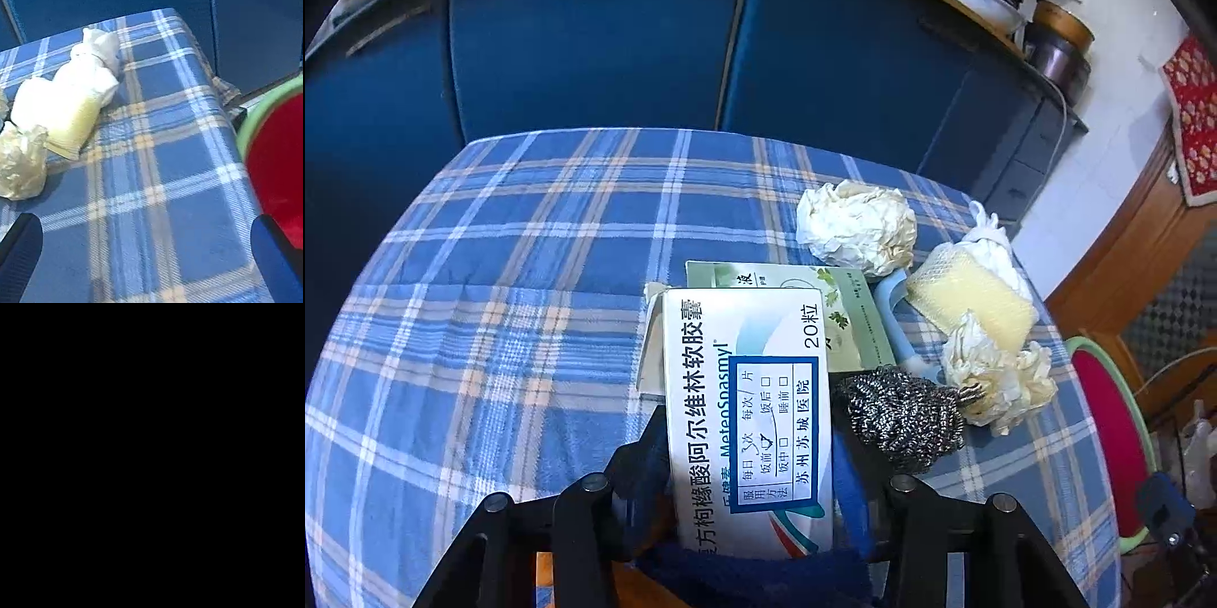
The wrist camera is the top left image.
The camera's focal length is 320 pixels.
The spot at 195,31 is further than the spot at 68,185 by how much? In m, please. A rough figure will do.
My estimate is 0.56 metres.
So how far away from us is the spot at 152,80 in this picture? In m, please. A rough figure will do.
It's 0.28 metres away.
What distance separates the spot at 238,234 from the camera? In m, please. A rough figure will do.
I'd say 0.17 metres.
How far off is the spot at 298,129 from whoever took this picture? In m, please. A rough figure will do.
About 0.30 metres from the camera.
